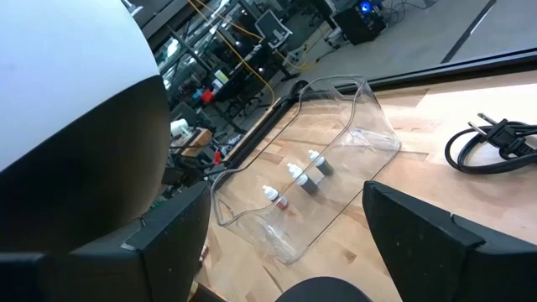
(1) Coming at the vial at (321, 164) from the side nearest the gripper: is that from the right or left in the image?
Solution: left
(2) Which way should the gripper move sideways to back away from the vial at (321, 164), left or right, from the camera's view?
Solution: left
